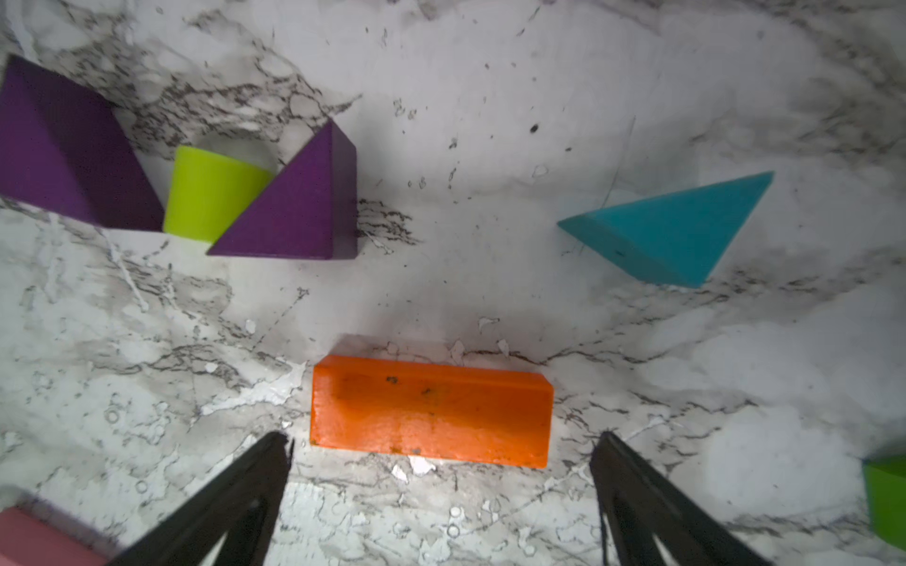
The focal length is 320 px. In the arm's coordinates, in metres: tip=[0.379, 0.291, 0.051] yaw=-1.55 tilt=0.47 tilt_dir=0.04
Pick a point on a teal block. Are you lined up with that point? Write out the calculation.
Teal block: pixel (665, 238)
Where the gripper would land: (446, 425)
Offset right in the picture ≈ 0.068 m
Offset up in the picture ≈ 0.062 m
Picture right, in the arm's axes = (cos(yaw), sin(yaw)) = (cos(-1.55), sin(-1.55)) = (0.021, -1.000)
Picture up, in the arm's axes = (-sin(yaw), cos(yaw)) = (1.000, 0.021)
Move = offset right * picture right + offset up * picture up = 0.068 * (0.021, -1.000) + 0.062 * (1.000, 0.021) = (0.063, -0.067) m
Goal = tip + move = (0.379, 0.291) + (0.063, -0.067) = (0.442, 0.224) m
Length of the move = sqrt(0.063^2 + (-0.067)^2) = 0.092 m
Lined up (within 0.02 m)? 0.092 >= 0.02, so no
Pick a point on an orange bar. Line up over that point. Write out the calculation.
Orange bar: pixel (391, 407)
Where the gripper would land: (446, 425)
Offset right in the picture ≈ -0.020 m
Offset up in the picture ≈ 0.005 m
Picture right, in the arm's axes = (cos(yaw), sin(yaw)) = (cos(-1.55), sin(-1.55)) = (0.021, -1.000)
Picture up, in the arm's axes = (-sin(yaw), cos(yaw)) = (1.000, 0.021)
Move = offset right * picture right + offset up * picture up = -0.020 * (0.021, -1.000) + 0.005 * (1.000, 0.021) = (0.005, 0.020) m
Goal = tip + move = (0.379, 0.291) + (0.005, 0.020) = (0.384, 0.311) m
Length of the move = sqrt(0.005^2 + 0.020^2) = 0.021 m
Lined up before the move (within 0.02 m)? 0.021 >= 0.02, so no
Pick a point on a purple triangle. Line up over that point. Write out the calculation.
Purple triangle: pixel (297, 222)
Where the gripper would land: (446, 425)
Offset right in the picture ≈ -0.048 m
Offset up in the picture ≈ 0.066 m
Picture right, in the arm's axes = (cos(yaw), sin(yaw)) = (cos(-1.55), sin(-1.55)) = (0.021, -1.000)
Picture up, in the arm's axes = (-sin(yaw), cos(yaw)) = (1.000, 0.021)
Move = offset right * picture right + offset up * picture up = -0.048 * (0.021, -1.000) + 0.066 * (1.000, 0.021) = (0.065, 0.049) m
Goal = tip + move = (0.379, 0.291) + (0.065, 0.049) = (0.444, 0.340) m
Length of the move = sqrt(0.065^2 + 0.049^2) = 0.081 m
Lined up before the move (within 0.02 m)? 0.081 >= 0.02, so no
